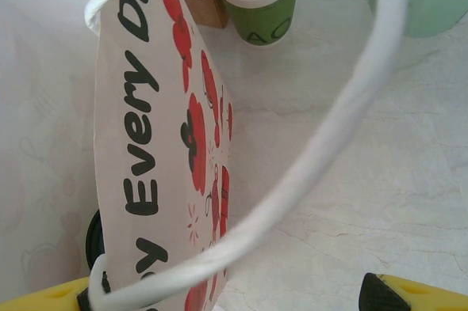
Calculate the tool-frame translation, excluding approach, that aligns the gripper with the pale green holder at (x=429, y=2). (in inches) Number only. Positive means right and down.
(7.2, -3.5)
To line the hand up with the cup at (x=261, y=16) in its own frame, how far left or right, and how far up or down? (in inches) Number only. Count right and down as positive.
(1.0, -3.1)
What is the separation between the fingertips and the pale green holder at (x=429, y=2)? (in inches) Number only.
13.0
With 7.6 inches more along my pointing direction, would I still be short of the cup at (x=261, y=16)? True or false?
true
